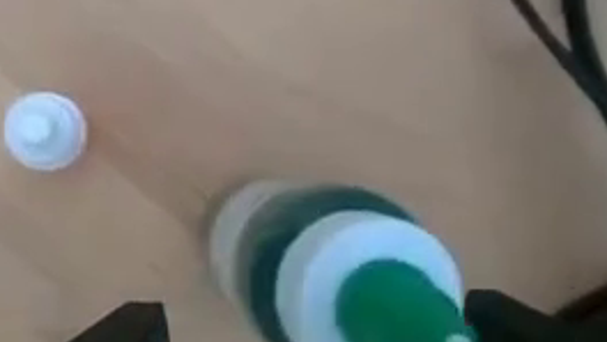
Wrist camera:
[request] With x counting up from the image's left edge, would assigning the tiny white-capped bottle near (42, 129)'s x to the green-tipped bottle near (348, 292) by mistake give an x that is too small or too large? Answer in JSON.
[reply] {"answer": "too small"}
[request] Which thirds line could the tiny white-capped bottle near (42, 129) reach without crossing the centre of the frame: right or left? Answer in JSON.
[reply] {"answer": "left"}
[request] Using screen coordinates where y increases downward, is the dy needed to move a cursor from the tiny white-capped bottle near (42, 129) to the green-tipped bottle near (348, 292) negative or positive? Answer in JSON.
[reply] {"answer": "positive"}
